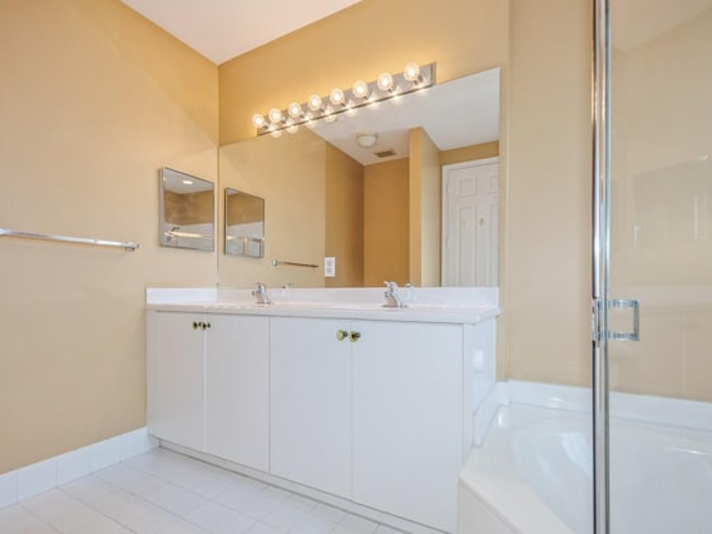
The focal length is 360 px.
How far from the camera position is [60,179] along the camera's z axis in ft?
5.39

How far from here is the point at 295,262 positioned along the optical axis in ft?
7.09

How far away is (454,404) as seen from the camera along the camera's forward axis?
1.20 m

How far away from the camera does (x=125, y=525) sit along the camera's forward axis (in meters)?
1.36

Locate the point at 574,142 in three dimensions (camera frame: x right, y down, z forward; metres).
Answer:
(0.90, -0.52, 1.53)

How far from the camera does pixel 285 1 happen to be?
1.93m

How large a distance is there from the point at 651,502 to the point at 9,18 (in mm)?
2994

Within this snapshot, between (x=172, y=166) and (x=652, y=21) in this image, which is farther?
(x=172, y=166)

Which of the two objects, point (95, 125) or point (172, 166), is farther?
point (172, 166)

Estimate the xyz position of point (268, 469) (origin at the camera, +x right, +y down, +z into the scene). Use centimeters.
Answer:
(-38, 89, 158)

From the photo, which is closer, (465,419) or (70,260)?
(465,419)

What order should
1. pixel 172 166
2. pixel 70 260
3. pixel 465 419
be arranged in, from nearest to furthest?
pixel 465 419
pixel 70 260
pixel 172 166

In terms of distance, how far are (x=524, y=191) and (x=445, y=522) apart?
132 cm

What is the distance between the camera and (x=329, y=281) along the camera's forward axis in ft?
6.70

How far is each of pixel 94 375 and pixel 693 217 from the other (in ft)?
8.59

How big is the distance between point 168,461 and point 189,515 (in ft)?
1.75

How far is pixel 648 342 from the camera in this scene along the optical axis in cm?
136

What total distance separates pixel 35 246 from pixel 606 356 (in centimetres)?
228

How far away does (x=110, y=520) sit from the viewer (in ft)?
4.54

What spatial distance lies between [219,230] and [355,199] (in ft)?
3.35

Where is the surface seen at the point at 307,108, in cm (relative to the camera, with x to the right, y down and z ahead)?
(-28, -92, 210)

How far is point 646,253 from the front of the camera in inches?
52.8

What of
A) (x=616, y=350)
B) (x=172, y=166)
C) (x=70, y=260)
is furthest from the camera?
(x=172, y=166)
